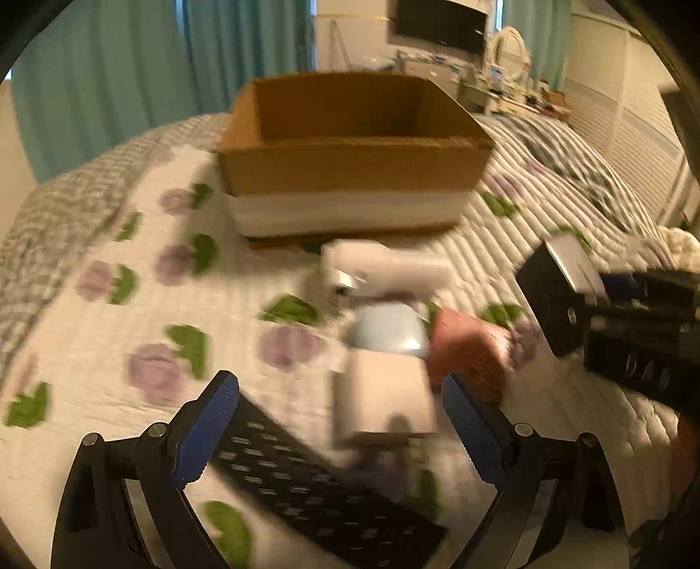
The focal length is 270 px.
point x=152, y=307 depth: 18.2 centimeters
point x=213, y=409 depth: 8.4 centimeters
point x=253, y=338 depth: 18.6 centimeters
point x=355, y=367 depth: 14.8 centimeters
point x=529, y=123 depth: 27.6 centimeters
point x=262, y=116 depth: 27.3 centimeters
